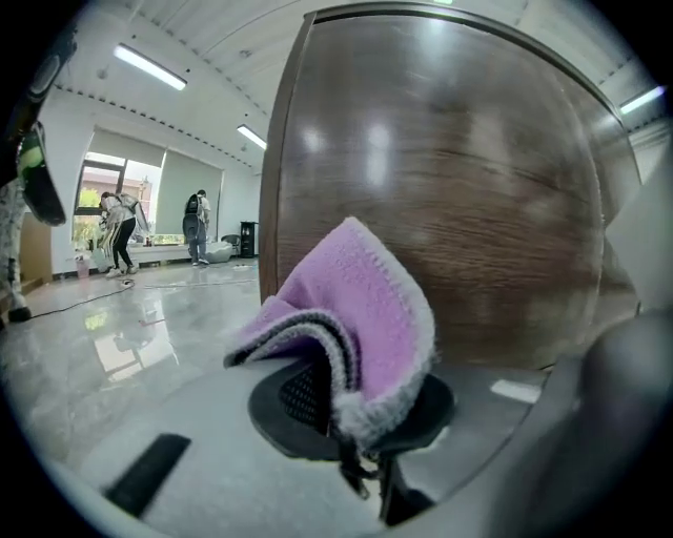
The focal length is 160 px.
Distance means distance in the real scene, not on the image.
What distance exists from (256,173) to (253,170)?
0.13 metres

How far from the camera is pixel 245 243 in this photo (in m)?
4.21

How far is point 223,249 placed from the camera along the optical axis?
2.94m

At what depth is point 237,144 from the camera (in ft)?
9.76

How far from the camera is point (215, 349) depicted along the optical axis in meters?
0.41

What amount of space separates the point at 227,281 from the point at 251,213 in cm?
409.7

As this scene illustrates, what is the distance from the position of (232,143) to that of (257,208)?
86.72 inches

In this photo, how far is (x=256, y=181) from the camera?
14.734 ft

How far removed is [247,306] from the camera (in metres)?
0.84

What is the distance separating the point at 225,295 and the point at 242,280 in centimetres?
52.5

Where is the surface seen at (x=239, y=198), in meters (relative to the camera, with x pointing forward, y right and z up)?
(4.058, -3.042, 1.989)

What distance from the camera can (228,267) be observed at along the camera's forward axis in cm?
227.9

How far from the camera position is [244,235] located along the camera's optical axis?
417.1 cm

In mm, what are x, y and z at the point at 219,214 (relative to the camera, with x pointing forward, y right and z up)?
(3610, -3332, 1362)

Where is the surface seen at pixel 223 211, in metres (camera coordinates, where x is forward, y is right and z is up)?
(3.698, -3.269, 1.471)

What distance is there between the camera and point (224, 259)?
2.99m
